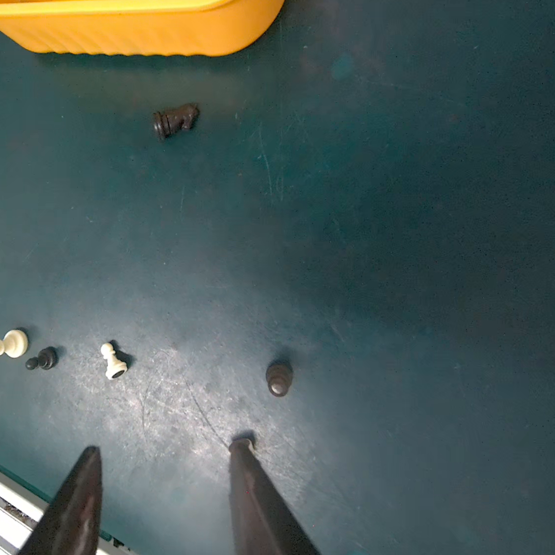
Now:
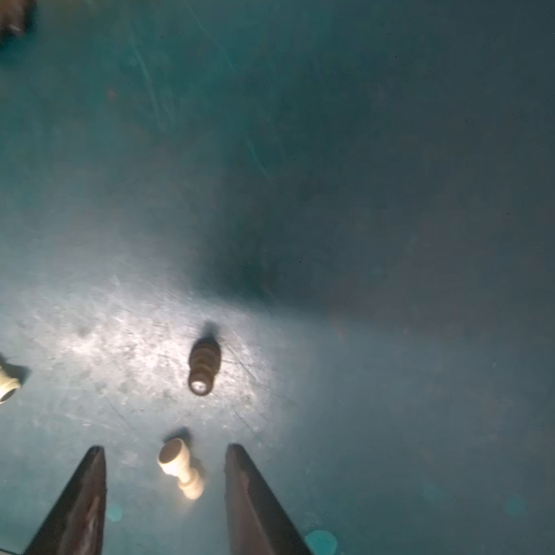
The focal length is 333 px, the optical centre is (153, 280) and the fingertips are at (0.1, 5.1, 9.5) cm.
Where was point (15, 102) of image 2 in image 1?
[172, 170]
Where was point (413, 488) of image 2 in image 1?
[449, 528]
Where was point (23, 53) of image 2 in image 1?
[185, 142]
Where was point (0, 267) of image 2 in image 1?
[133, 278]
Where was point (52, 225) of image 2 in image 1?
[178, 255]
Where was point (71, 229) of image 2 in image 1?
[192, 260]
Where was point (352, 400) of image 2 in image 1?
[399, 435]
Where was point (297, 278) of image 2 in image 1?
[362, 326]
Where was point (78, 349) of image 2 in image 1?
[178, 350]
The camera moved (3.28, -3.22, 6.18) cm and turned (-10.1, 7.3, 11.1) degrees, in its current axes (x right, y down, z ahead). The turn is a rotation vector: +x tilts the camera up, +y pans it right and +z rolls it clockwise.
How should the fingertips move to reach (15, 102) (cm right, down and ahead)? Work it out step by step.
Match in image 1: (172, 170)
Lens distortion: small
With the camera's turn undone = (172, 170) rotated by (10.1, -7.3, -11.1) degrees = (100, 102)
Parallax in x = 100 - 15 = 85 px
Pixels from centre = 100 - 153 = -53 px
Depth = (focal length * move right - pixels from centre * move ahead) / parallax = (333 * 3.28 - (-53) * 6.18) / 85 = (1092.24 - (-327.54)) / 85 = 1419.78 / 85 = 16.7 cm
Right of the camera ≈ -7.0 cm
Down from the camera ≈ -8.3 cm
Offset = (right, down, depth) - fingertips = (-7.0, -8.3, 16.7) - (0.1, 5.1, 9.5) = (-7.1, -13.4, 7.2) cm
Between the fingers? no
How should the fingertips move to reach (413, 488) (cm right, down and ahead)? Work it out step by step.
Match in image 1: (449, 528)
Lens distortion: small
With the camera's turn undone = (449, 528) rotated by (10.1, -7.3, -11.1) degrees = (388, 384)
Parallax in y = 384 - 488 = -104 px
Pixels from centre = 384 - 280 = 104 px
Depth = (focal length * move down - pixels from centre * move ahead) / parallax = (333 * (-3.22) - 104 * 6.18) / (-104) = (-1072.26 - 642.72) / (-104) = -1714.98 / (-104) = 16.5 cm
Right of the camera ≈ 12.9 cm
Down from the camera ≈ 9.7 cm
Offset = (right, down, depth) - fingertips = (12.9, 9.7, 16.5) - (0.1, 5.1, 9.5) = (12.8, 4.6, 7.0) cm
Between the fingers? no
